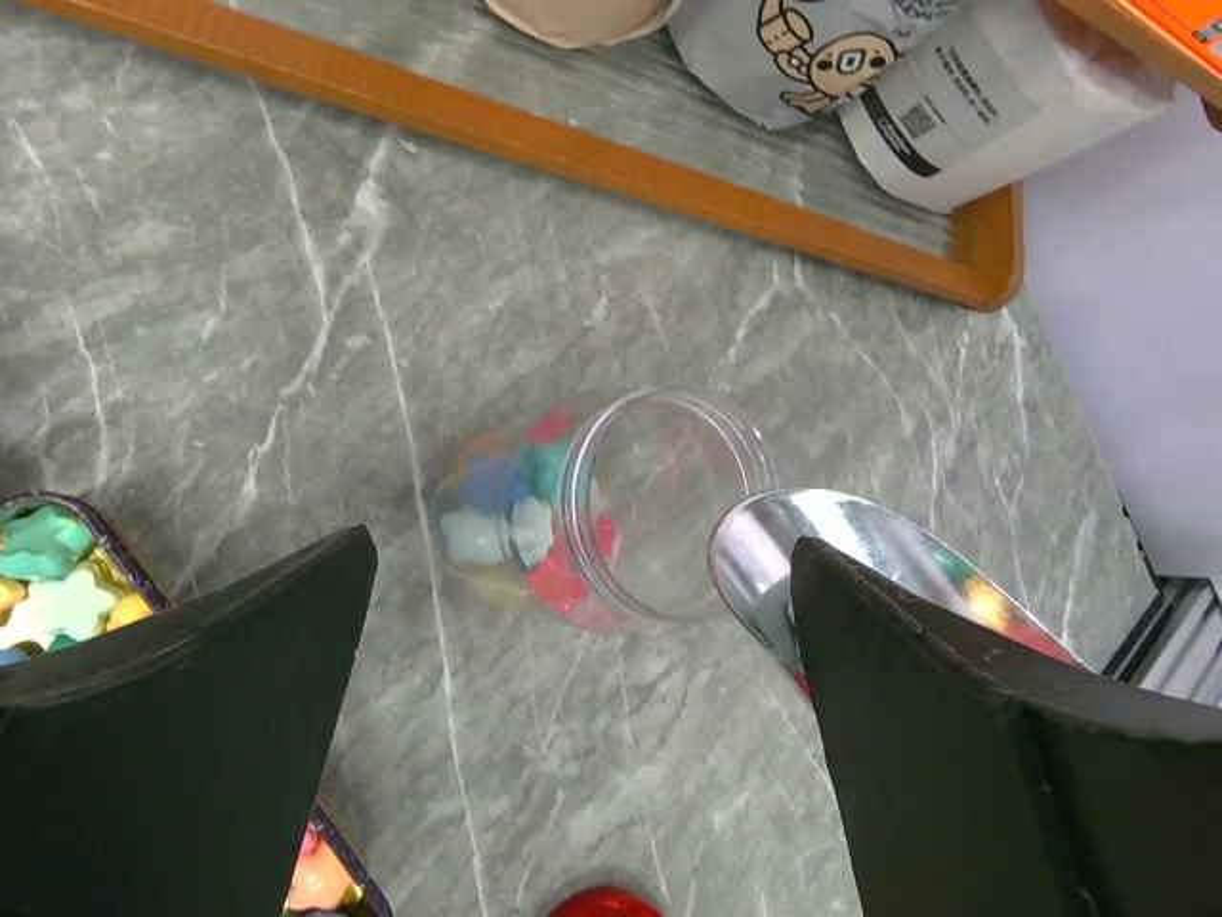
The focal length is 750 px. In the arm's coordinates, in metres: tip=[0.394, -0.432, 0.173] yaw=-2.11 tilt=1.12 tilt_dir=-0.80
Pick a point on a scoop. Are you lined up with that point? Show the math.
Scoop: at (753, 539)
Going straight down, the gripper lands at: (400, 569)
Gap right in the image ≈ 0.046 m
Gap up in the image ≈ 0.005 m
Image right, in the arm's axes = (cos(yaw), sin(yaw)) = (cos(-2.11), sin(-2.11)) = (-0.513, -0.858)
Image up, in the arm's axes = (-sin(yaw), cos(yaw)) = (0.858, -0.513)
Move = gap right · image right + gap up · image up = 0.046 · (-0.513, -0.858) + 0.005 · (0.858, -0.513) = (-0.019, -0.042) m
Target = tip + move = (0.394, -0.432) + (-0.019, -0.042) = (0.375, -0.474) m
Distance to move = √((-0.019)² + (-0.042)²) = 0.046 m
Lined up (within 0.02 m)? 0.046 ≥ 0.02, so no
